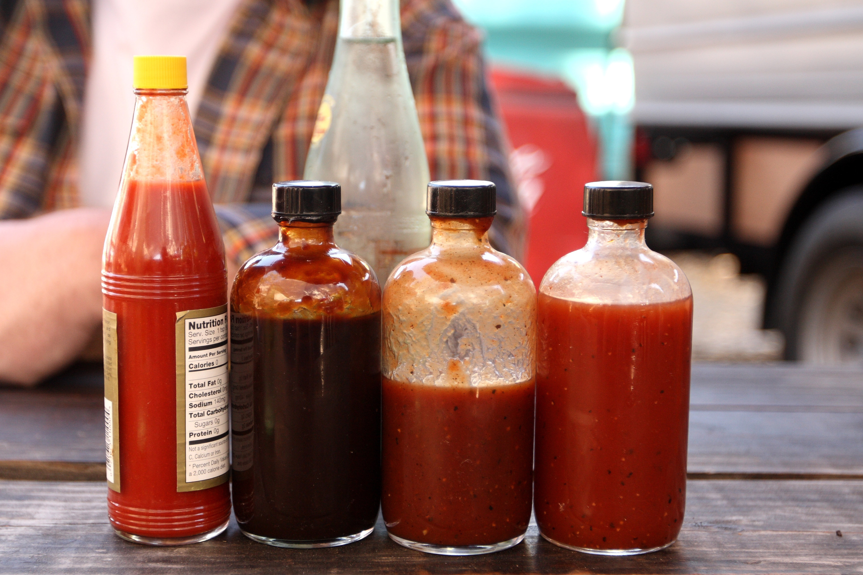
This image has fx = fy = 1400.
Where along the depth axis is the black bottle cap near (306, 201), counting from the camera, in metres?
0.536m

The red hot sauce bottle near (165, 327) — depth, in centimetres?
54.2cm

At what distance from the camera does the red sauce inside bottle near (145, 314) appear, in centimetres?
54.2cm

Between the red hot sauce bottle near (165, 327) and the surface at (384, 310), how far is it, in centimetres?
8.6cm

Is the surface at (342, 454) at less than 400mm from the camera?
no

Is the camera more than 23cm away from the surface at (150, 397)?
yes

